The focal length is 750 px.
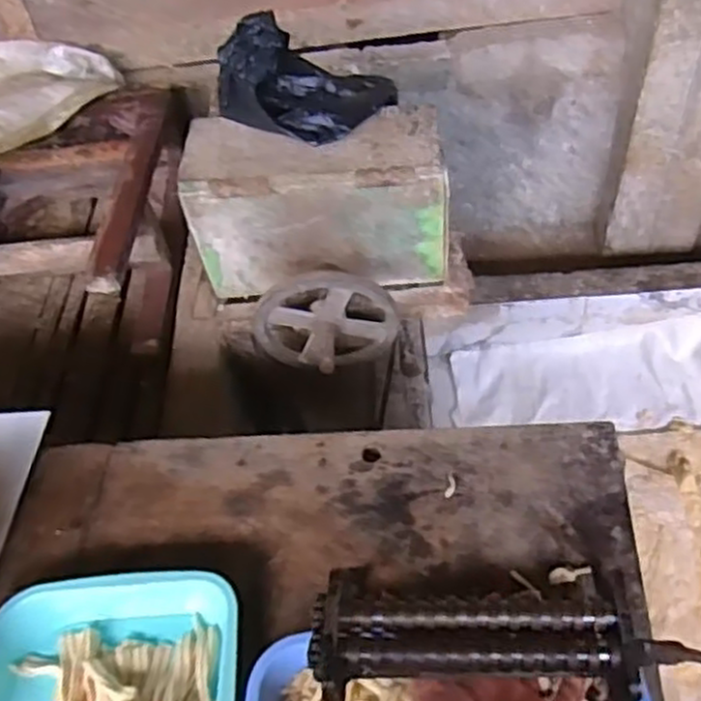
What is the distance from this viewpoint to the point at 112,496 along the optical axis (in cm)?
80.3

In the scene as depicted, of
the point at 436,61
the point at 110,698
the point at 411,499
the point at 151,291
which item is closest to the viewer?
the point at 110,698

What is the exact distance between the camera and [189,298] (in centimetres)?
122.7

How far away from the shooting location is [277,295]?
101.7cm

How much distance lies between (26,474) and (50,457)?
27mm

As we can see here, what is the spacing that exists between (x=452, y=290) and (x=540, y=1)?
0.937m

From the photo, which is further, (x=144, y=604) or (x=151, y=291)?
(x=151, y=291)

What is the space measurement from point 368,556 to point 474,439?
0.160 metres

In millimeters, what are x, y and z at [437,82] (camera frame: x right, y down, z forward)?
(199, -613, 1678)

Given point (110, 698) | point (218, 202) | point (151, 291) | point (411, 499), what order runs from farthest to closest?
point (151, 291) > point (218, 202) > point (411, 499) > point (110, 698)

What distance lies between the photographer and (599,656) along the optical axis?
41.9cm

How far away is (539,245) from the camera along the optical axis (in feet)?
6.938

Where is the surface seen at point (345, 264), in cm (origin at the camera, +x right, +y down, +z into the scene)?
(-0.6, -12.5, 108.9)

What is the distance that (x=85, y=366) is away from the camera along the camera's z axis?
54.00 inches

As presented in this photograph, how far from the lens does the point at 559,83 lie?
5.616 ft

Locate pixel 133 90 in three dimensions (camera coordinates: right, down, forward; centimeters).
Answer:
(-42.1, -51.1, 149.5)

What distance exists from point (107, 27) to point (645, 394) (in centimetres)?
143.1

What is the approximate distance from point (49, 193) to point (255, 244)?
796mm

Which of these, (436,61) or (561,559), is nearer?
(561,559)

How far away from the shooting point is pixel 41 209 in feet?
5.418

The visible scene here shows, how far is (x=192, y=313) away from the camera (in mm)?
1171

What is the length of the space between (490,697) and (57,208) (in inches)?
58.28

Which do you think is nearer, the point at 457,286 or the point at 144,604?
the point at 144,604
